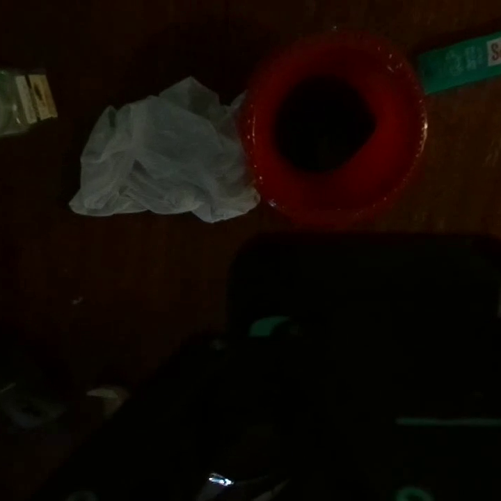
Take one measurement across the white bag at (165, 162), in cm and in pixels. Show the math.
True size ≈ 10.5 cm
Edges: (163, 214), (170, 87)
Size in pixels = √((170 − 163)² + (214 − 87)²) = 127 px
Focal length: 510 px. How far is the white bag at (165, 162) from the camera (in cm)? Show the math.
Distance from the camera = focal length × true size ÷ size in pixels = 510 × 10.5 ÷ 127 = 42.2 cm
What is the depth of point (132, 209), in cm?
43.9
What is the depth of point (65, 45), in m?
0.396
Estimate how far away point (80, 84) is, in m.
0.407
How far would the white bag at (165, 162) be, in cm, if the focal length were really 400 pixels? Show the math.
Distance from the camera = focal length × true size ÷ size in pixels = 400 × 10.5 ÷ 127 = 33.1 cm
